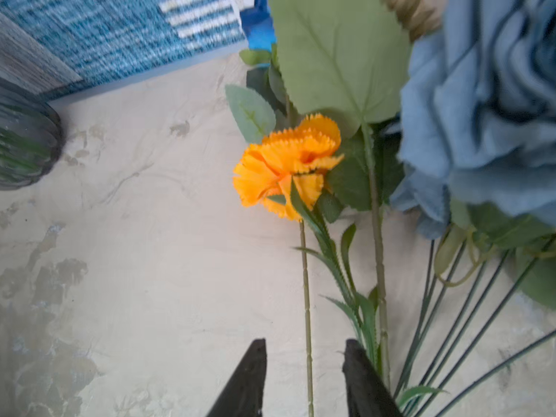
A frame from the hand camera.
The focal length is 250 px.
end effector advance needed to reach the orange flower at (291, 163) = 5 centimeters
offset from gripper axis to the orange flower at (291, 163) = 0 centimeters left, then 6 centimeters up
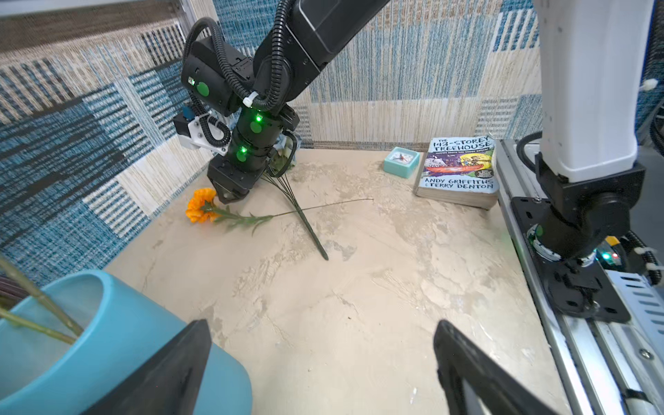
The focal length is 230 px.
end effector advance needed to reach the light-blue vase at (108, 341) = 2 centimeters
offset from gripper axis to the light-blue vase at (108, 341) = 11 centimeters left, then 3 centimeters down
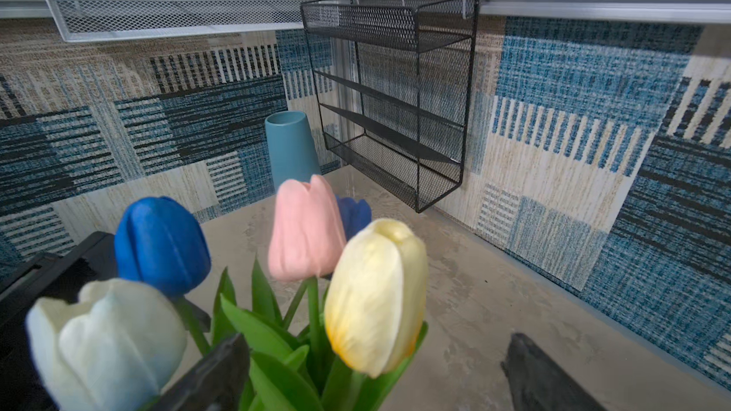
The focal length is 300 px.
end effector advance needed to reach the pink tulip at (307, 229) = 4 centimeters
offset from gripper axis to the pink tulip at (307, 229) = 3 centimeters left, then 2 centimeters up
